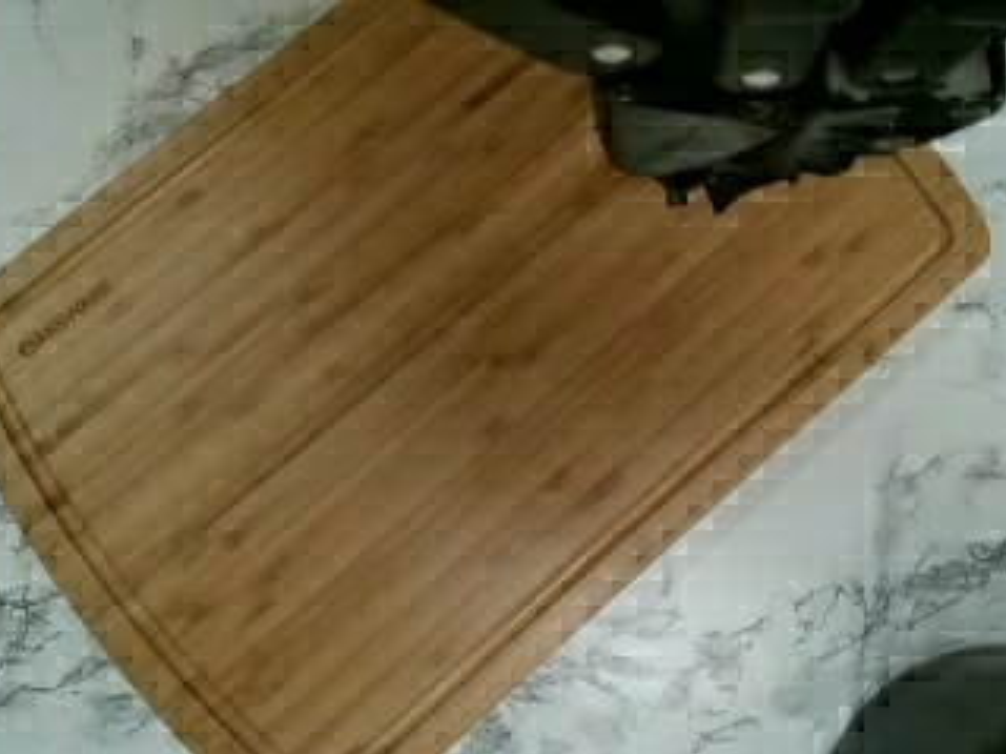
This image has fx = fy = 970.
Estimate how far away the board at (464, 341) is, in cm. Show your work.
Actual span: about 29.7 cm
Opposite edges: (238, 87), (655, 556)
Apparent span = sqrt((655 - 238)^2 + (556 - 87)^2) = 628 px
Distance from the camera = focal length * actual span / apparent span = 970 * 29.7 / 628 = 45.9 cm
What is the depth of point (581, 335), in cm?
43.5
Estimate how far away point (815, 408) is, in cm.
42.9
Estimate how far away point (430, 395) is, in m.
0.433
